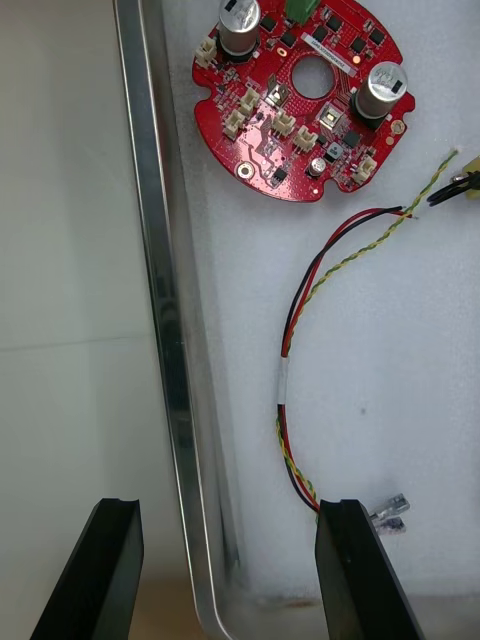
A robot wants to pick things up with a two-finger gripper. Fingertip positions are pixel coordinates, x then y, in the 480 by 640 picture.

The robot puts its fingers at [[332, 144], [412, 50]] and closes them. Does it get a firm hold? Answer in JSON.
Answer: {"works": true}

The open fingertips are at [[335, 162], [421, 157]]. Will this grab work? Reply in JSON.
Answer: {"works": false, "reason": "misses"}

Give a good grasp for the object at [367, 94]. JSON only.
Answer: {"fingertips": [[337, 70], [408, 128]]}

